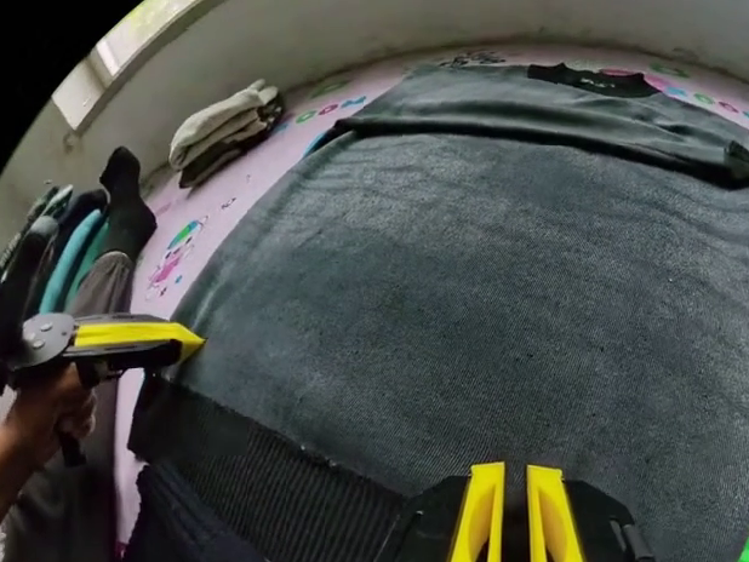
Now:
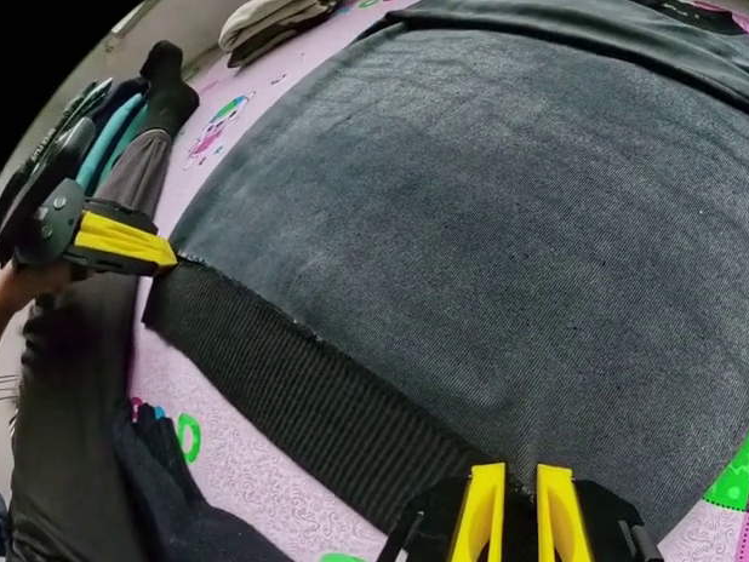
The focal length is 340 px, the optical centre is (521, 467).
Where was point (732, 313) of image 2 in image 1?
[724, 365]
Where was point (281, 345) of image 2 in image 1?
[291, 474]
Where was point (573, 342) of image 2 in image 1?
[591, 431]
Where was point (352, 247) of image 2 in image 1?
[351, 367]
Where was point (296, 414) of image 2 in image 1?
[318, 545]
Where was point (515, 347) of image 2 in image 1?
[537, 447]
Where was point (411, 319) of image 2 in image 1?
[427, 434]
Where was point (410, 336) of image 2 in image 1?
[429, 452]
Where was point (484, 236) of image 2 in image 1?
[483, 342]
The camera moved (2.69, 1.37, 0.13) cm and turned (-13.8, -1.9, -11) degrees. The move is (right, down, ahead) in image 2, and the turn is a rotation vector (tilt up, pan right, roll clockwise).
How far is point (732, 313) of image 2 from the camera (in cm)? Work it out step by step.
Match in image 1: (724, 365)
Lens distortion: too large to triangulate
Depth ≈ 18.8 cm
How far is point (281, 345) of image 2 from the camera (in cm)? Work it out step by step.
Match in image 1: (291, 474)
Lens distortion: too large to triangulate
Depth ≈ 20.6 cm
